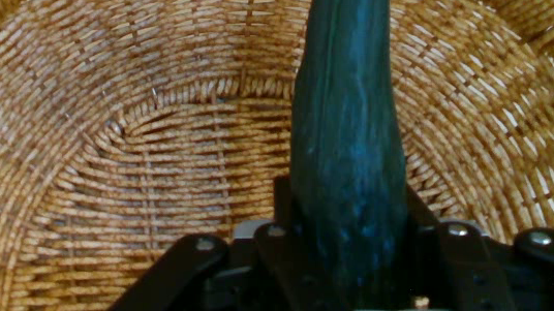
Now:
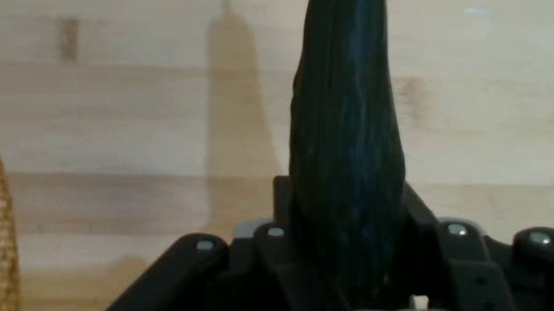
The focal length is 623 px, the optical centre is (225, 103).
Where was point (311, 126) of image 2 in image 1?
moved
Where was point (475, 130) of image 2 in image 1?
out of view
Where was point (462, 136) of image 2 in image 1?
out of view
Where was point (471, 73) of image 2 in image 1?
out of view
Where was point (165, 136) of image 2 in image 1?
out of view
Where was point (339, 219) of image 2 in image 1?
moved
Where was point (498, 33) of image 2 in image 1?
out of view
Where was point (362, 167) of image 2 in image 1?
moved
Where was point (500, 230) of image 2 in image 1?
out of view
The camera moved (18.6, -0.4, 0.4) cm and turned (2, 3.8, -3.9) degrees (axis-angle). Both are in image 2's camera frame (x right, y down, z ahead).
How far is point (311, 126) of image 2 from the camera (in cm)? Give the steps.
Match in image 1: it moved, so can't triangulate
Depth ≈ 15.2 cm
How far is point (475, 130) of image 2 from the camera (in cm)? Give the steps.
Match in image 1: out of view, so can't triangulate
Depth ≈ 27.7 cm
